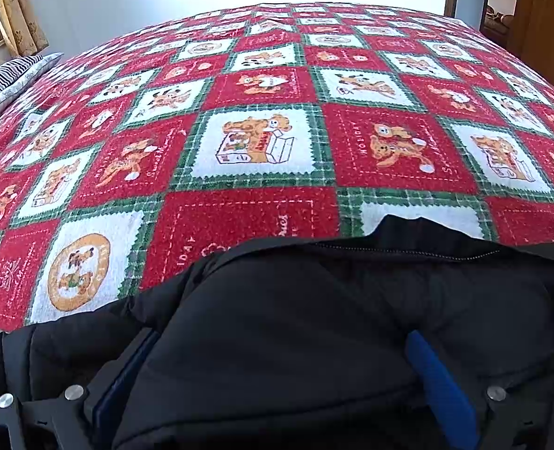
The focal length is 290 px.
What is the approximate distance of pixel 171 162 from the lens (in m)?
0.160

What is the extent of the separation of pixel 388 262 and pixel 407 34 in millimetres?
443

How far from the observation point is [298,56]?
0.266 m

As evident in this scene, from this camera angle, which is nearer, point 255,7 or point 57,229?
point 57,229

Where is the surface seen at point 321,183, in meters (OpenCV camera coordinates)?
(0.021, -0.020, 0.135)

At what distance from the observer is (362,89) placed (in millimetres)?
204

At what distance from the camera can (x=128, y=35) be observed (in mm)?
644

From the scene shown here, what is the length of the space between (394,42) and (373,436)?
42.6cm

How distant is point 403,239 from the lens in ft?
0.333

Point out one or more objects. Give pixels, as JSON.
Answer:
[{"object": "black padded jacket", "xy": [290, 329]}]

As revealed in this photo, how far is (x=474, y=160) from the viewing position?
14.4cm

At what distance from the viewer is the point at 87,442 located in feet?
0.133

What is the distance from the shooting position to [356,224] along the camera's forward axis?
117 millimetres

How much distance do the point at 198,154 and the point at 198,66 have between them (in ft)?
0.635

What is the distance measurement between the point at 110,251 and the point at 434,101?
24.8cm

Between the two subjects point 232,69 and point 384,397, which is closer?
point 384,397

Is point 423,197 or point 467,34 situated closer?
point 423,197

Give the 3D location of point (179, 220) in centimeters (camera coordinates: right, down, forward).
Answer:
(-4.5, -0.3, 12.9)
